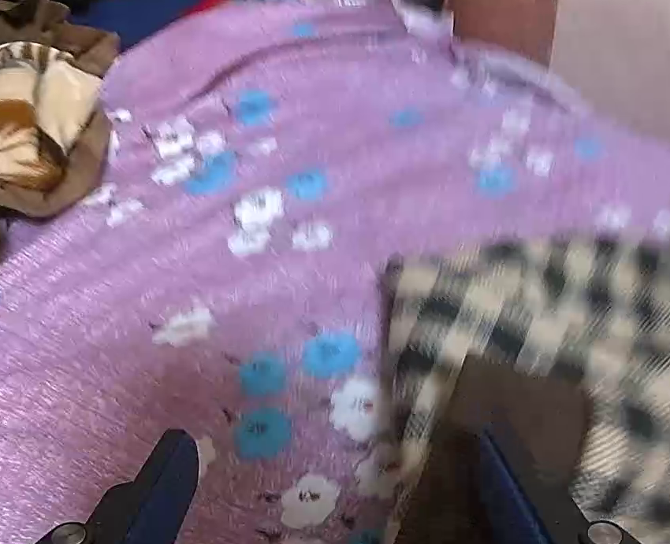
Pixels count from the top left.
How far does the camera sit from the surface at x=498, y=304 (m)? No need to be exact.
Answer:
0.18 m
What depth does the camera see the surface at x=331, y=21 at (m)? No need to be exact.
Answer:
0.35 m
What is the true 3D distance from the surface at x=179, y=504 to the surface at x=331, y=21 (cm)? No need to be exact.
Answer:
36 cm
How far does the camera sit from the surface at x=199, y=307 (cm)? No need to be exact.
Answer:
20 cm
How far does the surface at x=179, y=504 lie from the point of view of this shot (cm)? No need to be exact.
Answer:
9 cm
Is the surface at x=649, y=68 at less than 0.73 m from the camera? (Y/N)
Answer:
Y
